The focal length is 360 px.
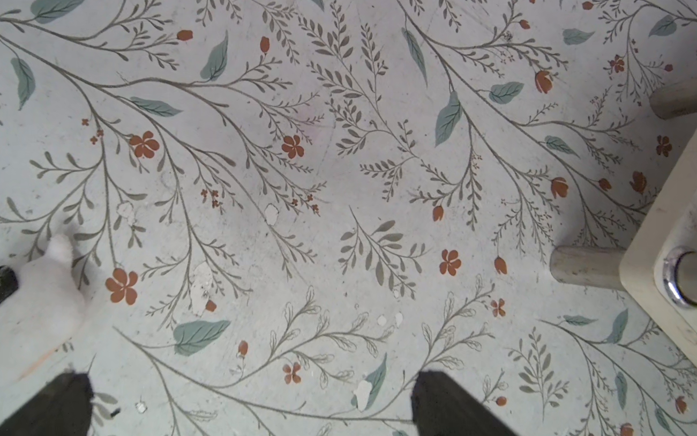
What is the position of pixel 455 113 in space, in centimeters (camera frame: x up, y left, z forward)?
(6.8, -6.9, 26.6)

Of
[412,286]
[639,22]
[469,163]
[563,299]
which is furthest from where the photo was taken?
[639,22]

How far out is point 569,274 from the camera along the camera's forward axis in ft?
0.93

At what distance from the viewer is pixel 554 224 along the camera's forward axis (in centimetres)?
29.5

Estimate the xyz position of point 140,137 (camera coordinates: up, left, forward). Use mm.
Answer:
(43, 118, 181)

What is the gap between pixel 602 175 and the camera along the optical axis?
31.5 cm

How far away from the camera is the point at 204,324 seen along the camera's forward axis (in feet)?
0.64

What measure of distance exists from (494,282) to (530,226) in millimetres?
47

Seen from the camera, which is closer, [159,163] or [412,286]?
[159,163]

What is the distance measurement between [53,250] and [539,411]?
1.020 ft

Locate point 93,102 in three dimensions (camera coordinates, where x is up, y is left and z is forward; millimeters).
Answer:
(60, 142, 171)

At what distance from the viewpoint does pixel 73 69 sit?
16.7 cm

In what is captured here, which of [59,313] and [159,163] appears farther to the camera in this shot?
[159,163]

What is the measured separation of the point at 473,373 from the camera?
0.26 meters

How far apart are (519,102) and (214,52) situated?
0.713 feet

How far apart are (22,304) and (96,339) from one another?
1.68 inches

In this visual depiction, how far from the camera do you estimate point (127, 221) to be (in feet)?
0.58

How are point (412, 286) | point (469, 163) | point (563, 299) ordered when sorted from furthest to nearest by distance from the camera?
point (563, 299) → point (469, 163) → point (412, 286)

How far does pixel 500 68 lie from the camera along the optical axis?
0.28m

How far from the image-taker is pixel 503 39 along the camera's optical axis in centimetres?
28.6

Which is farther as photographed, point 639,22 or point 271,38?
point 639,22

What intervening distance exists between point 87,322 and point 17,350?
0.03 m

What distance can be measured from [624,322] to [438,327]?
0.482ft
